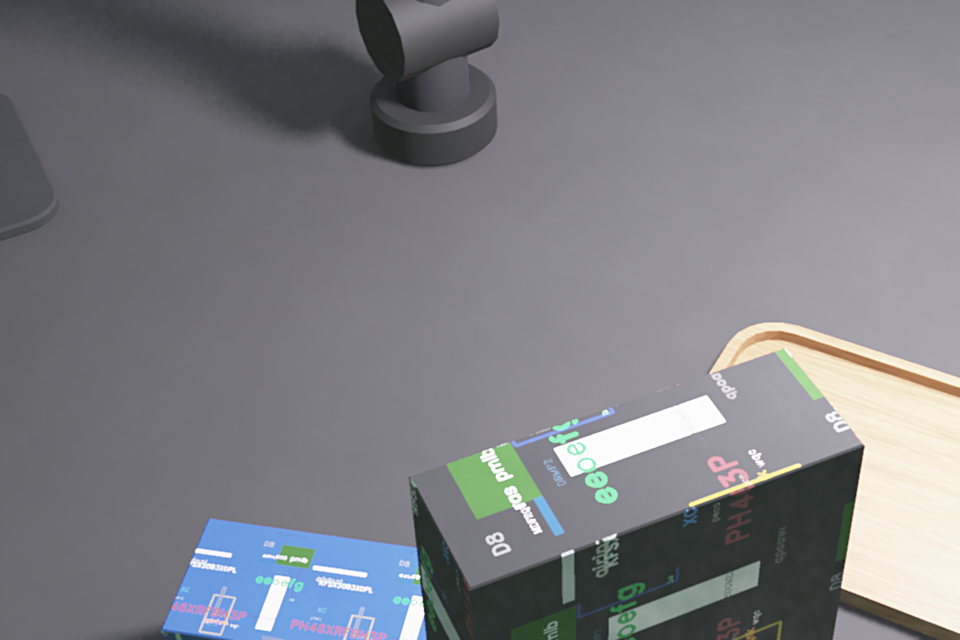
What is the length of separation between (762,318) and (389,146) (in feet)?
0.965

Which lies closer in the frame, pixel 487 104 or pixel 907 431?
pixel 907 431

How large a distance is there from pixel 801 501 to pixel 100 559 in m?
0.423

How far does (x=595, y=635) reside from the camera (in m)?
0.673

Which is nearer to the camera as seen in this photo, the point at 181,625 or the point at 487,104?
the point at 181,625

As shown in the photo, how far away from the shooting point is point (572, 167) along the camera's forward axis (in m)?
1.157

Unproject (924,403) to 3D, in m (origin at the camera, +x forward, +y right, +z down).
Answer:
(0.975, 0.258, 0.049)

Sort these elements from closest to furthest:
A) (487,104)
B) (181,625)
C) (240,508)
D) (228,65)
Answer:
(181,625)
(240,508)
(487,104)
(228,65)

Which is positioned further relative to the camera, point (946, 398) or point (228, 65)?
point (228, 65)

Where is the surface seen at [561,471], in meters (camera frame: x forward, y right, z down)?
(0.661, 0.032, 0.060)

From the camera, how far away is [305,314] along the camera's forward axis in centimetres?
105.8

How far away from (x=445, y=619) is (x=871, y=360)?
41.0 centimetres

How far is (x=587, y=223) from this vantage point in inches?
43.78

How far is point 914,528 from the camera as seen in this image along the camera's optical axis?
90.7cm

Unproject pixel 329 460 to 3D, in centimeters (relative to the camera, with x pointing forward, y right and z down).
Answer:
(96.6, -8.7, 8.1)

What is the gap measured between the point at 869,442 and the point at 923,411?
0.042 m

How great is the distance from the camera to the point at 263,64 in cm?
126.5

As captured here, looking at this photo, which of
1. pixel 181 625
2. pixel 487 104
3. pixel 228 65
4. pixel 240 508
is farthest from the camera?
pixel 228 65

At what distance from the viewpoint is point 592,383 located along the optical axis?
1003mm

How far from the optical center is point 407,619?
2.589 ft

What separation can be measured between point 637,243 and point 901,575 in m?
0.304

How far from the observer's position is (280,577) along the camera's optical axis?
811 mm

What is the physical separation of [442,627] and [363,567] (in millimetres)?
128
